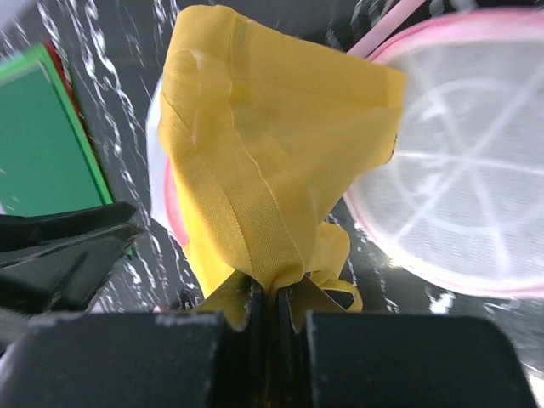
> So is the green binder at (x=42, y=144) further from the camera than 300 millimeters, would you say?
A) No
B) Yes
B
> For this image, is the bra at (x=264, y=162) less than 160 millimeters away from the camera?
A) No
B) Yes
B
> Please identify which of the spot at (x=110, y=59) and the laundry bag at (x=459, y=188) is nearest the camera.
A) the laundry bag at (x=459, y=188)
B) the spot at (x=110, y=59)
A
